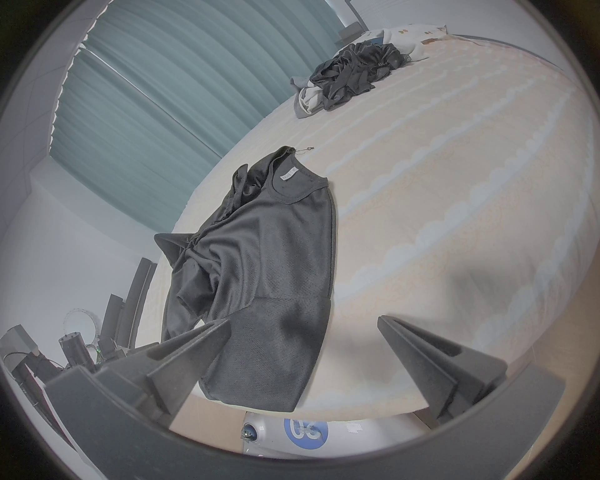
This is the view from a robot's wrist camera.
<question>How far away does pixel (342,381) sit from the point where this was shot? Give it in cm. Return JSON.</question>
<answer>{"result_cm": 8.8}</answer>
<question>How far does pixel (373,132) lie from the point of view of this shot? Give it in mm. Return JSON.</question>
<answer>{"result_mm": 192}</answer>
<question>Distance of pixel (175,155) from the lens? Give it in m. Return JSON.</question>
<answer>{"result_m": 1.322}</answer>
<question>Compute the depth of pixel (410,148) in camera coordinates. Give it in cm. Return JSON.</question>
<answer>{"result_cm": 14.2}</answer>
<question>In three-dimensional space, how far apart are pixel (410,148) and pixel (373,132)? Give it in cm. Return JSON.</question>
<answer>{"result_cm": 7.4}</answer>
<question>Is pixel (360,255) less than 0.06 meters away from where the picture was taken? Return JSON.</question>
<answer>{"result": false}</answer>
